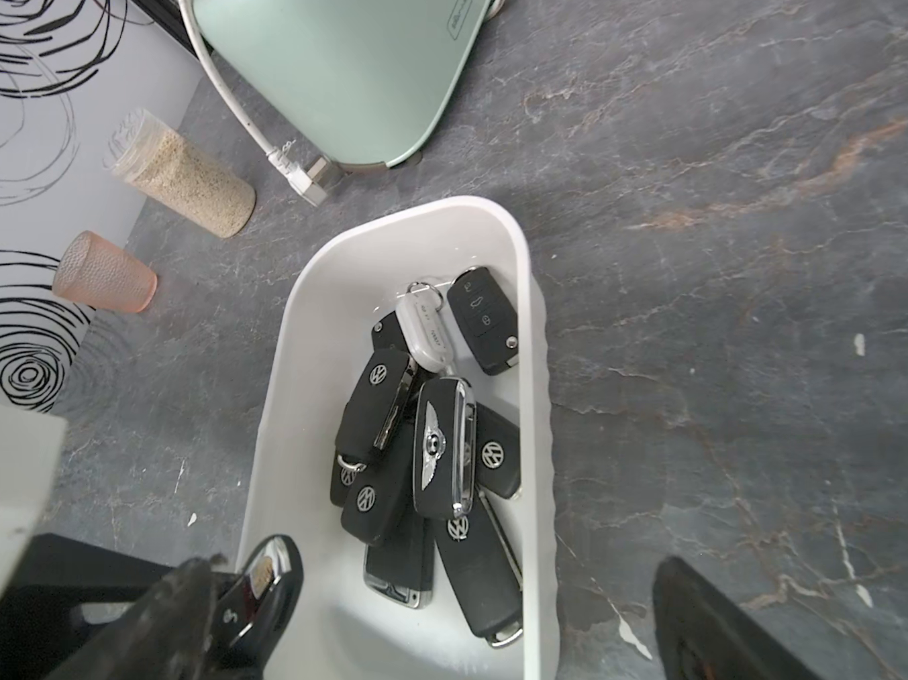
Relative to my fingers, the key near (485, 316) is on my right.
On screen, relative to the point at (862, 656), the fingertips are higher.
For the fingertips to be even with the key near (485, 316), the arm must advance 6.9 inches.
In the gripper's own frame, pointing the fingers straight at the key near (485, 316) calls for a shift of 1.1 inches to the right and 1.3 inches down.
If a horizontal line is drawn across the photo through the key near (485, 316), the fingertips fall below it.
